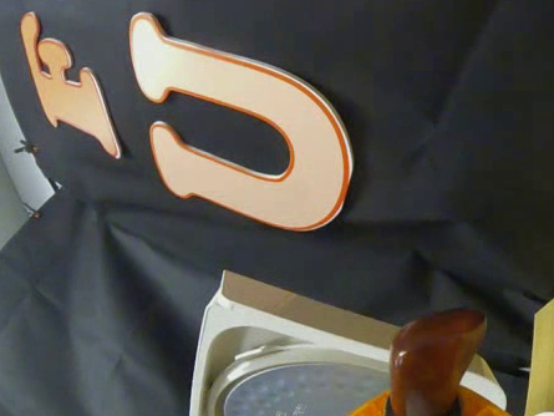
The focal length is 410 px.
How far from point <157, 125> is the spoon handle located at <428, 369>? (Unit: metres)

0.516 metres

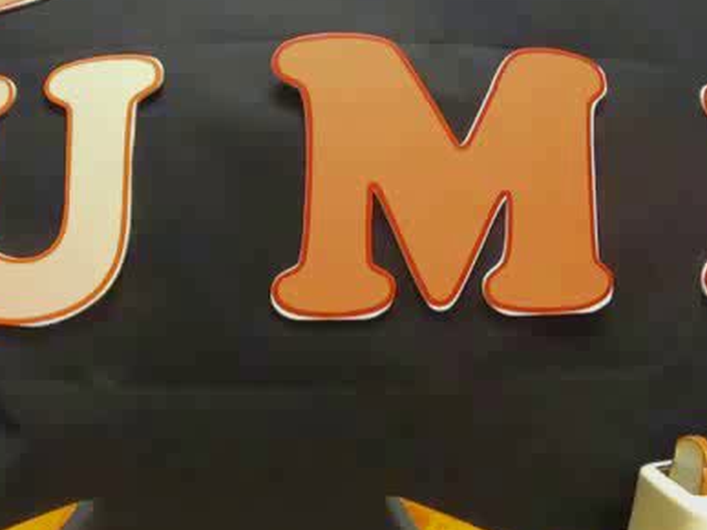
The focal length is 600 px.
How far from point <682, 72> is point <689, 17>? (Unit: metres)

0.102 metres

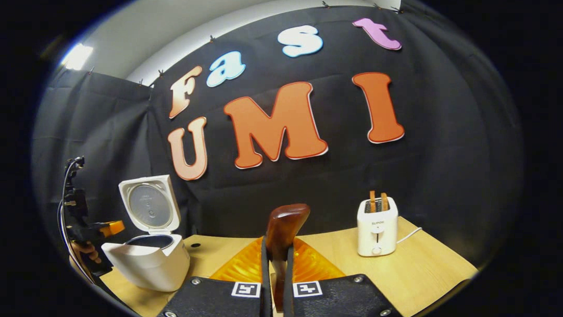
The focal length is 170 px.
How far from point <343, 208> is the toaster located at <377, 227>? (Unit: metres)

0.223 metres

